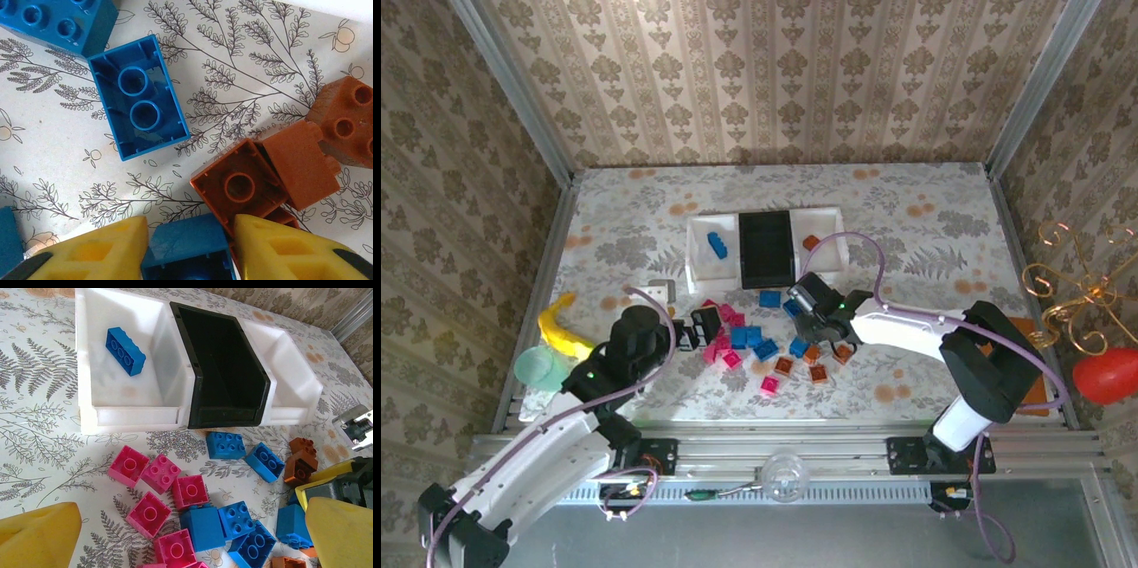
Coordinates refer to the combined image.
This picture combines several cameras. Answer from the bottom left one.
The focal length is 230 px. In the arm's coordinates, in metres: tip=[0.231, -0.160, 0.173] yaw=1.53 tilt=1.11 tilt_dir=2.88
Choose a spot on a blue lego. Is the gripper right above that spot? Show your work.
Blue lego: at (125, 350)
Where the gripper would land: (124, 554)
Offset right in the image ~ -0.043 m
Offset up in the image ~ 0.234 m
Image right, in the arm's axes = (cos(yaw), sin(yaw)) = (cos(1.53), sin(1.53)) = (0.041, 0.999)
Image up, in the arm's axes = (-sin(yaw), cos(yaw)) = (-0.999, 0.041)
Move = offset right * image right + offset up * image up = -0.043 * (0.041, 0.999) + 0.234 * (-0.999, 0.041) = (-0.236, -0.033) m
Goal = tip + move = (0.231, -0.160) + (-0.236, -0.033) = (-0.005, -0.193) m
Distance to move = sqrt((-0.236)**2 + (-0.033)**2) = 0.238 m
Lined up (within 0.02 m)? 0.238 >= 0.02, so no
